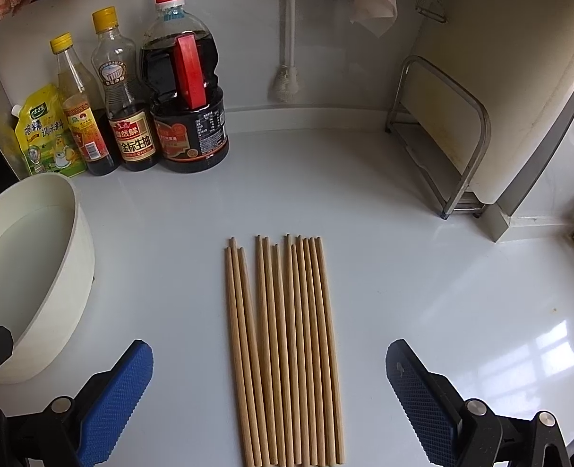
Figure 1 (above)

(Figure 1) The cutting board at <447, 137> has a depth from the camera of 341 millimetres.
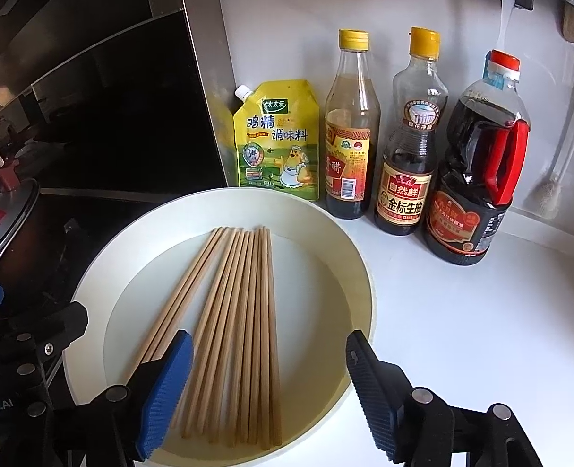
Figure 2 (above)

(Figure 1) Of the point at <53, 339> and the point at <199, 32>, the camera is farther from the point at <199, 32>.
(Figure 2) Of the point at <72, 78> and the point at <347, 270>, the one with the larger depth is the point at <72, 78>.
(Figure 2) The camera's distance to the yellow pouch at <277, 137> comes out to 398 millimetres.
